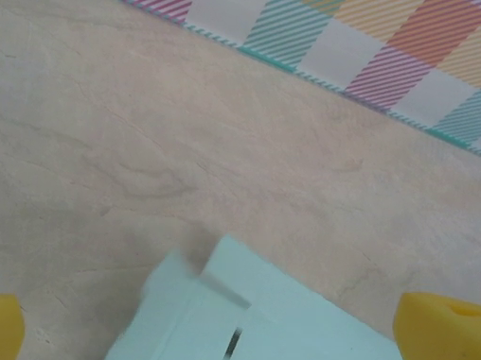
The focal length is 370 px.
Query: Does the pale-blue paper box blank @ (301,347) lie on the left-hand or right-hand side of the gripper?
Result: I'd say right.
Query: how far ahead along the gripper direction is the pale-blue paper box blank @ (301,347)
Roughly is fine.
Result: Close to 5 in.
